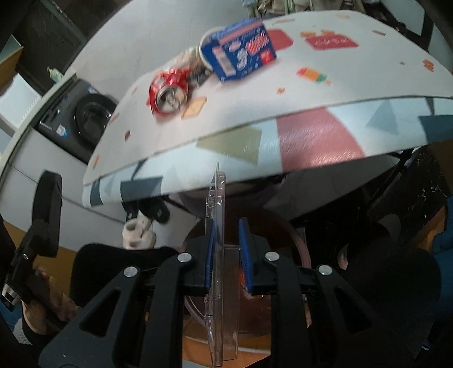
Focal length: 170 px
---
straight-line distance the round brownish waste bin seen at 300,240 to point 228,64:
29.3 cm
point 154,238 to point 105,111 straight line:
100.5 cm
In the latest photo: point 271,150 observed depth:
16.7 cm
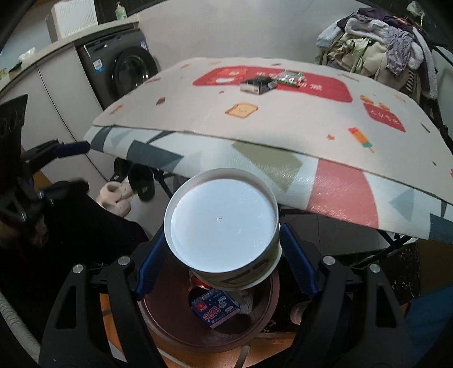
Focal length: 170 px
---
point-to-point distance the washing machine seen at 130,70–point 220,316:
146.0 cm
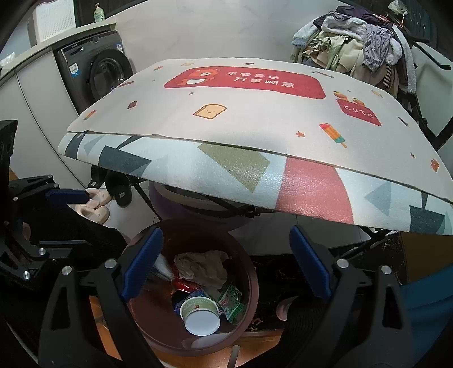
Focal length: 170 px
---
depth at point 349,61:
48.8 cm
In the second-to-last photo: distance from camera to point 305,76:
35.3 cm
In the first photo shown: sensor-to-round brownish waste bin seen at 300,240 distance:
25.2 cm
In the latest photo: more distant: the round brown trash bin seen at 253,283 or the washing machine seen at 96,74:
The washing machine
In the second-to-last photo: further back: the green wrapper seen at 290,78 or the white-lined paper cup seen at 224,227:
The green wrapper
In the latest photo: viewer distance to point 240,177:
17.5 cm
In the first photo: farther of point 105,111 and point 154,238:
Point 105,111
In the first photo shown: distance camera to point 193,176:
20.3 cm
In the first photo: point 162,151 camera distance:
24.6 cm
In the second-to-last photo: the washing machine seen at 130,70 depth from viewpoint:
94.7 cm
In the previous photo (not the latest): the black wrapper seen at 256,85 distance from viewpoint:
28.3 cm
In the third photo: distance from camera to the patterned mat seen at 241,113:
24.3 cm
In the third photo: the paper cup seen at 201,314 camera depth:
26.3 cm
